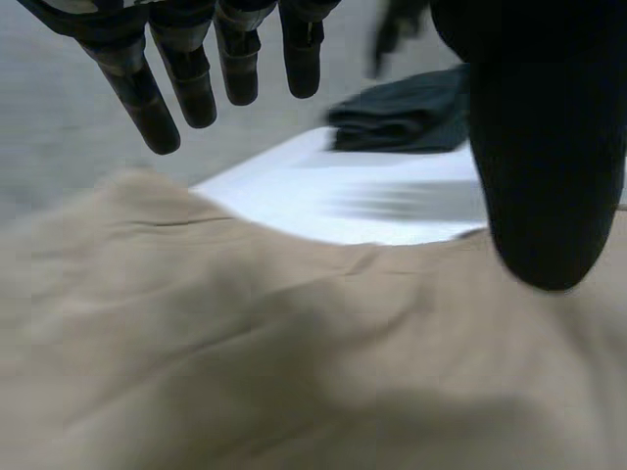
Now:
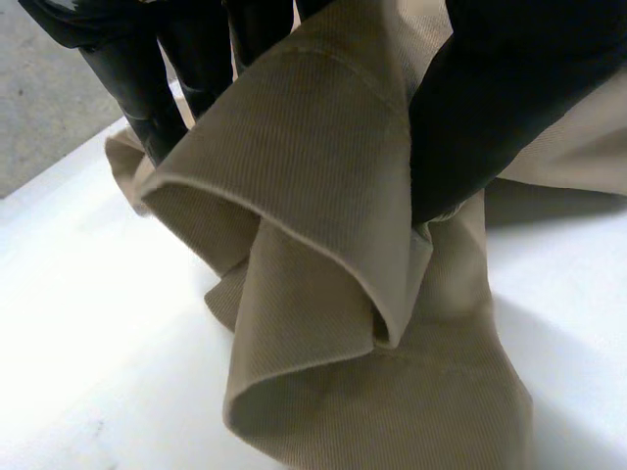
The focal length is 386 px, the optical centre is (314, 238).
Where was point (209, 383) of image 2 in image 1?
out of view
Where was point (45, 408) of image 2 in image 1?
out of view
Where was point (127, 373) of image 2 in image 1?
out of view
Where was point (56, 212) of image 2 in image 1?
out of view
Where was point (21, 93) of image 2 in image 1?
out of view
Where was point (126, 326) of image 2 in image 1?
out of view
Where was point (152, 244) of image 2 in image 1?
out of view
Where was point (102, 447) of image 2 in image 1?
out of view
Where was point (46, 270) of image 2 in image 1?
out of view
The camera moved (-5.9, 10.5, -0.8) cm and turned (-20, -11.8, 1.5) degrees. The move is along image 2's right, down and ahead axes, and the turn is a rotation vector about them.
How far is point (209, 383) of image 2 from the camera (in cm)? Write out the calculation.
In image 1: out of view, so can't triangulate
Depth ≈ 16.0 cm
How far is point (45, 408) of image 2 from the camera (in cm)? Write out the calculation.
In image 1: out of view, so can't triangulate
Depth ≈ 18.9 cm
